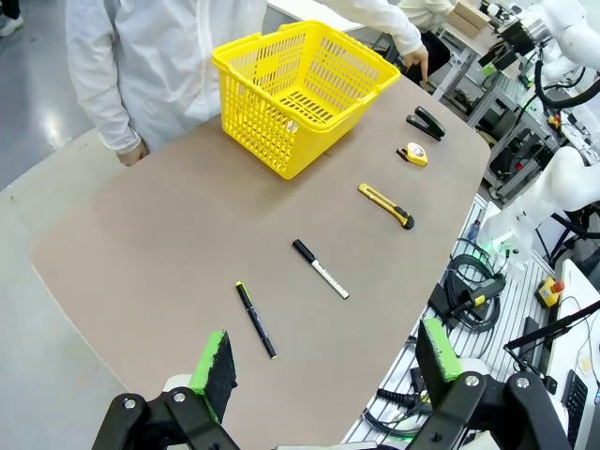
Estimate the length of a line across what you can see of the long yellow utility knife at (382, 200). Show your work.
Real size ≈ 14.6 cm
Edge pixels: (362, 184), (413, 226)
Size in pixels = √((413 − 362)² + (226 − 184)²) = 66 px
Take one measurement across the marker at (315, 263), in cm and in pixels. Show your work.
Real size ≈ 13.7 cm
Edge pixels: (294, 240), (346, 297)
Size in pixels = √((346 − 294)² + (297 − 240)²) = 77 px
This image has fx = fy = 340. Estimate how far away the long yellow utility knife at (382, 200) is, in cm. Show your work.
Distance = focal length × real size / size in pixels = 340 × 14.6 / 66 = 75.2 cm
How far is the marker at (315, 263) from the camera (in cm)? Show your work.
Distance = focal length × real size / size in pixels = 340 × 13.7 / 77 = 60.5 cm
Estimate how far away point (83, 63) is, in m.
0.491
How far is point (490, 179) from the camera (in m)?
2.383
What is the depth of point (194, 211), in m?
0.581
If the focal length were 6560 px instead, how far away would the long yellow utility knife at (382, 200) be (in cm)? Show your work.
Distance = focal length × real size / size in pixels = 6560 × 14.6 / 66 = 1451.2 cm
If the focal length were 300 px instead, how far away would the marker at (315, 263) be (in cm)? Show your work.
Distance = focal length × real size / size in pixels = 300 × 13.7 / 77 = 53.4 cm
